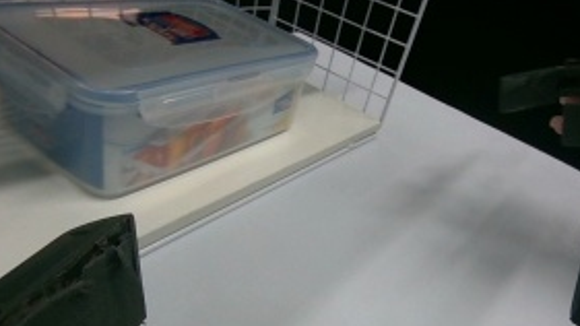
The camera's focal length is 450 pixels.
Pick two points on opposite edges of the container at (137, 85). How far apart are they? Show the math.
True span ≈ 18.6 cm
Edges: (0, 99), (295, 93)
Span in pixels = sqrt((295 - 0)^2 + (99 - 93)^2) = 295 px
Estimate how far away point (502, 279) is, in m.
0.314
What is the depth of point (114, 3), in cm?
29.6
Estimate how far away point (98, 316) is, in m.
0.072
